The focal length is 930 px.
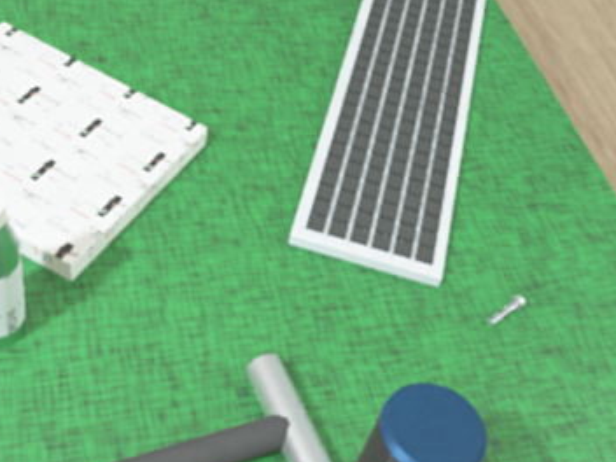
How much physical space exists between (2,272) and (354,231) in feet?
0.978

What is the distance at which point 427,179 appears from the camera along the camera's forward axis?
0.850 meters

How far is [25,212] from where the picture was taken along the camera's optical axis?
0.725 m

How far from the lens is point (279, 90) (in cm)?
91.4

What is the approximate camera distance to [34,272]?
2.344 ft

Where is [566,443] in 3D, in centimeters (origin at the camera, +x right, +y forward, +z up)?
(19.7, 70.3, -16.2)

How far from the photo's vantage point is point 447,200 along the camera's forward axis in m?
0.836

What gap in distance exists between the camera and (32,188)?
743 millimetres

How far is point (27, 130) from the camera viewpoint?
2.573ft

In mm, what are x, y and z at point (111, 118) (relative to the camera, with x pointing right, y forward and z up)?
(-169, 813, 97)

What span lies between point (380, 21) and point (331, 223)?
0.300m

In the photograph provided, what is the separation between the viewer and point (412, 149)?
2.863 ft

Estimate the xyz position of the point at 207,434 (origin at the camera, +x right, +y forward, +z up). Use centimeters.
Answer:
(-6.8, 62.6, -13.8)

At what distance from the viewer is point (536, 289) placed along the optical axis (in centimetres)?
80.4
